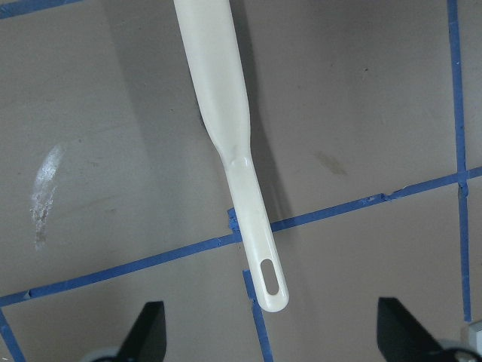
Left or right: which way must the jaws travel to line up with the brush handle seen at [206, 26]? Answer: Confirmed: left.
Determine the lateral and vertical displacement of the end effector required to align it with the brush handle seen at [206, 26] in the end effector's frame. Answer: Move 3.8 centimeters left and 15.7 centimeters up.
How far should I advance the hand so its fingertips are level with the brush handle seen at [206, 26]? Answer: Still 10.6 centimeters.
